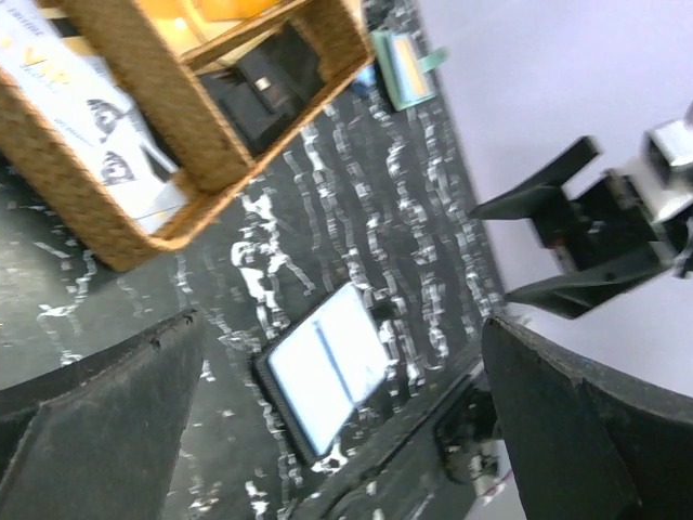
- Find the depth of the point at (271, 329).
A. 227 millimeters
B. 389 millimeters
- B. 389 millimeters
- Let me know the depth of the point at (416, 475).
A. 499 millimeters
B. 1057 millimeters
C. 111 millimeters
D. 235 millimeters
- A. 499 millimeters
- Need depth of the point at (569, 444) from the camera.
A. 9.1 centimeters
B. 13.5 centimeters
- A. 9.1 centimeters
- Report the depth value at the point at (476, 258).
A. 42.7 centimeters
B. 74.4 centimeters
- B. 74.4 centimeters
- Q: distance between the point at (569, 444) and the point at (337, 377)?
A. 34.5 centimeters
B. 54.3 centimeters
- A. 34.5 centimeters
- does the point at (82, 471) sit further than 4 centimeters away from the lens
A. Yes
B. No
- A. Yes
